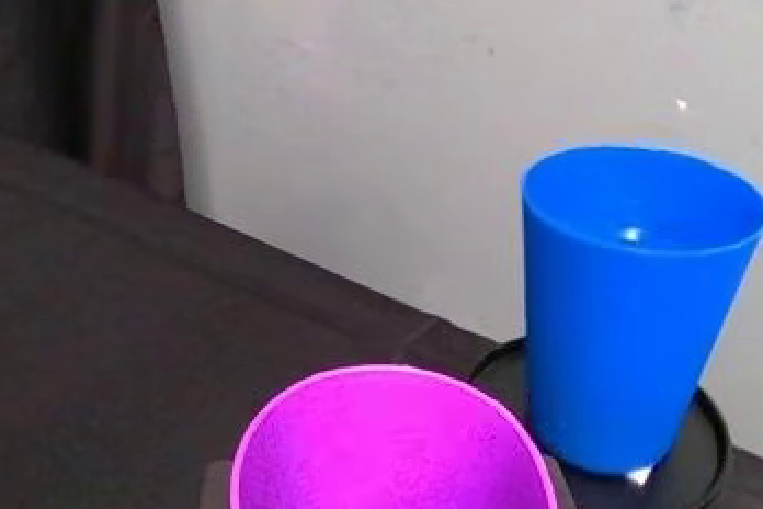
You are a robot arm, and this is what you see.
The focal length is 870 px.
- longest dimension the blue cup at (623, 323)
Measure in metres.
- 0.093 m
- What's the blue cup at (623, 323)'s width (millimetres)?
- 52 mm
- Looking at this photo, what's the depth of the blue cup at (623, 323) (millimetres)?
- 220 mm
